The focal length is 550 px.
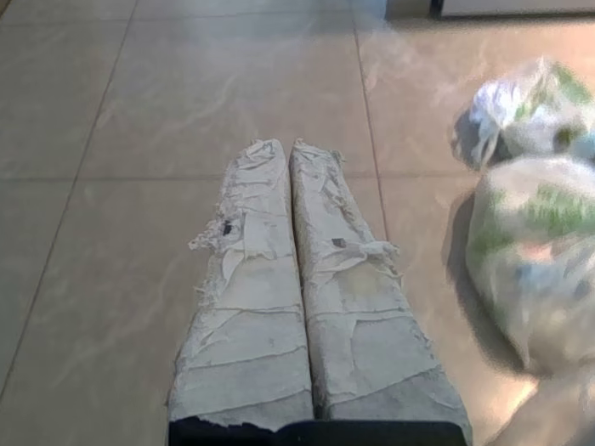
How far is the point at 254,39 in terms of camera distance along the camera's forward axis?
4.523ft

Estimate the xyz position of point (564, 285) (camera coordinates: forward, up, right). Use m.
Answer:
(0.805, -0.084, 0.364)

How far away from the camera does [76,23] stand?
1.440 meters

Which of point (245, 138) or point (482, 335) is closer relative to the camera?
point (482, 335)

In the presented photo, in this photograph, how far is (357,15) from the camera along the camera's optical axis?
4.738ft

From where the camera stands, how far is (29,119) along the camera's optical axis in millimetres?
1183

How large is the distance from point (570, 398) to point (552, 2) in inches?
40.08

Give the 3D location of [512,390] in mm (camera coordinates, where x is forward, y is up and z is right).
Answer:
(818, -233, 297)

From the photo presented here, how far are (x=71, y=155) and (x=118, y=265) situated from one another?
0.323 metres

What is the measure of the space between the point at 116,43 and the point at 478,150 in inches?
36.56

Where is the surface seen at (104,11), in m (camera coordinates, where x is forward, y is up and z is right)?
(1.476, 0.602, -0.550)

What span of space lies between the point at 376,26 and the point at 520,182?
2.225 feet

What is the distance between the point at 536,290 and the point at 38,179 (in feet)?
3.005

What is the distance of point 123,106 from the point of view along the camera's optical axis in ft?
3.976

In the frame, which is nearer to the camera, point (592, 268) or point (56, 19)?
point (592, 268)

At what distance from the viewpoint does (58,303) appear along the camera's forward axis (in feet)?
2.915

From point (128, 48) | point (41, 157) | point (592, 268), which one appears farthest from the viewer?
point (128, 48)

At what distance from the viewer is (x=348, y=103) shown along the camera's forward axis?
121.4cm

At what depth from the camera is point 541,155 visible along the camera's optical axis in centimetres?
100.4

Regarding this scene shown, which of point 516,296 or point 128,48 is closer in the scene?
point 516,296

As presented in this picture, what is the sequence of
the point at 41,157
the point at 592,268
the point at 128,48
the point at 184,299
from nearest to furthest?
the point at 592,268, the point at 184,299, the point at 41,157, the point at 128,48

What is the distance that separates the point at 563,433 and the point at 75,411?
659 mm

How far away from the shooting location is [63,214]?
100.9 cm
